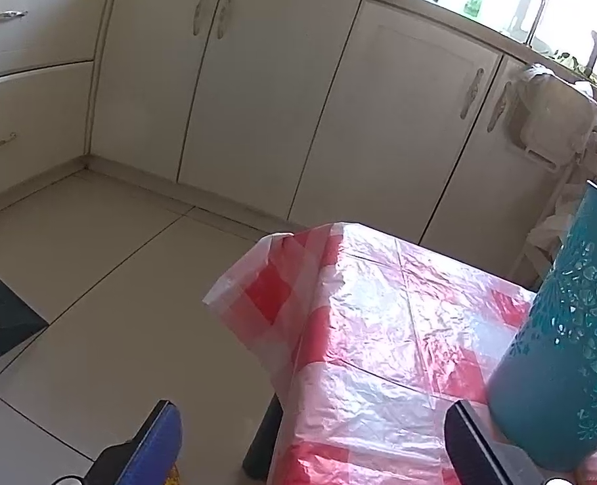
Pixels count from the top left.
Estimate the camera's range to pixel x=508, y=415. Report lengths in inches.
8.5 inches

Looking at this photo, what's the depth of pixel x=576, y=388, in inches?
7.0 inches

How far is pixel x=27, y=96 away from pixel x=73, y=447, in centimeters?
91.3 centimeters

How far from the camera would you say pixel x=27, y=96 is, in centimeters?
88.2 centimeters

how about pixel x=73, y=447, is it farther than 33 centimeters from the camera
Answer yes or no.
yes

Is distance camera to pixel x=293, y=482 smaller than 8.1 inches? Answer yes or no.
yes

